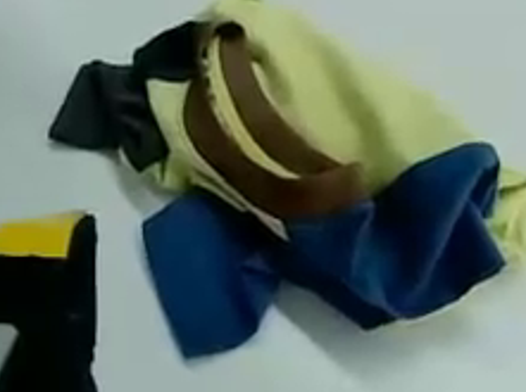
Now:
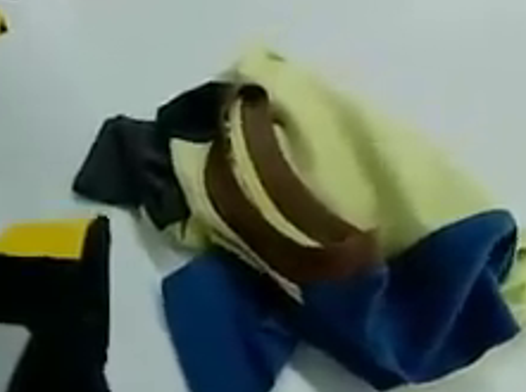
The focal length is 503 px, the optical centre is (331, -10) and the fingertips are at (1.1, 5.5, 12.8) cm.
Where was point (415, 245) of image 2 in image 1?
[397, 179]
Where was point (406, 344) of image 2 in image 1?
[393, 281]
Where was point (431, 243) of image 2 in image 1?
[414, 176]
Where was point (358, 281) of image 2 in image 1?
[341, 217]
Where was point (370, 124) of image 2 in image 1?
[349, 61]
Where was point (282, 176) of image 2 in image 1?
[261, 111]
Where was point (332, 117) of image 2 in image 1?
[310, 54]
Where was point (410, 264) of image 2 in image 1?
[393, 199]
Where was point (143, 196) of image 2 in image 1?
[121, 138]
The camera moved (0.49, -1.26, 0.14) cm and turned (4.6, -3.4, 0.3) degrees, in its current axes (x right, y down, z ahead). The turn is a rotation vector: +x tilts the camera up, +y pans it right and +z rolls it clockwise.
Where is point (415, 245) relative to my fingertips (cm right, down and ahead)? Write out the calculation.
In image 1: (397, 179)
Lens distortion: too large to triangulate
Estimated depth ≈ 19.5 cm
Right of the camera ≈ 3.6 cm
Down from the camera ≈ 11.0 cm
From the fingertips = (right, down, depth) − fingertips = (3.6, 11.0, 19.5) − (1.1, 5.5, 12.8) = (2.5, 5.5, 6.7) cm
Between the fingers? no
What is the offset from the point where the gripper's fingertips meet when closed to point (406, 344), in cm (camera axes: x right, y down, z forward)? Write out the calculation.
In image 1: (393, 281)
Lens distortion: too large to triangulate
Estimated depth ≈ 16.9 cm
Right of the camera ≈ 3.1 cm
Down from the camera ≈ 14.7 cm
From the fingertips = (right, down, depth) − fingertips = (3.1, 14.7, 16.9) − (1.1, 5.5, 12.8) = (2.0, 9.2, 4.1) cm
Between the fingers? no
